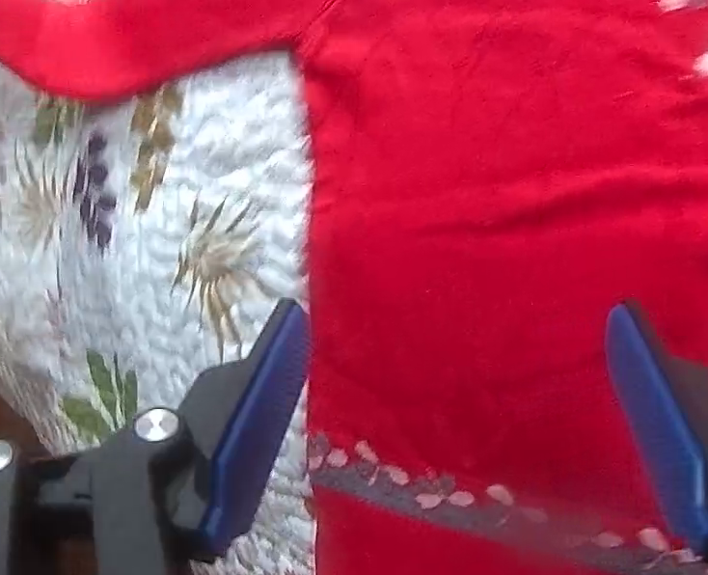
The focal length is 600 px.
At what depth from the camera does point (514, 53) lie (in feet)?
0.831

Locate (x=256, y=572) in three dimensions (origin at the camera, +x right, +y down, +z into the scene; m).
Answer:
(-0.077, 0.207, 0.391)

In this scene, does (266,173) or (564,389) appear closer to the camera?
(564,389)

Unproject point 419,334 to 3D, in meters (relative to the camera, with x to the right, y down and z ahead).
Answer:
(0.031, 0.023, 0.289)

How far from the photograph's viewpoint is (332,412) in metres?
0.325

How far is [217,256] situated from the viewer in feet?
1.187

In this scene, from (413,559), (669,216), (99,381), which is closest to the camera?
(669,216)

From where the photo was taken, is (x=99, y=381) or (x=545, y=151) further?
(x=99, y=381)

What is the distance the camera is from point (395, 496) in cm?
31.0

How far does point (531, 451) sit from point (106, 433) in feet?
1.157

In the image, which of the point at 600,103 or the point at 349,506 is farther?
the point at 349,506

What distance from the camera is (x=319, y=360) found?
1.066ft

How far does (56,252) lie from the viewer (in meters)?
0.467

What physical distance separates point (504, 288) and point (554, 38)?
11.8 centimetres

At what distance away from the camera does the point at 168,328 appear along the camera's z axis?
0.393 meters

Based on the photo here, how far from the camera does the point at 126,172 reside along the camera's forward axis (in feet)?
1.329

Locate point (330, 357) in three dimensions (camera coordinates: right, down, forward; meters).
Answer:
(-0.013, 0.038, 0.320)

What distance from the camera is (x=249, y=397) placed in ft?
0.321

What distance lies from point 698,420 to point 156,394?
1.279ft

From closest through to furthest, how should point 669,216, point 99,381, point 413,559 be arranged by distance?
point 669,216, point 413,559, point 99,381

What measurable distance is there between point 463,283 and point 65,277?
35.2 centimetres

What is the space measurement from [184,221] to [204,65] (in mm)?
102

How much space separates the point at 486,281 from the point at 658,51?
130mm
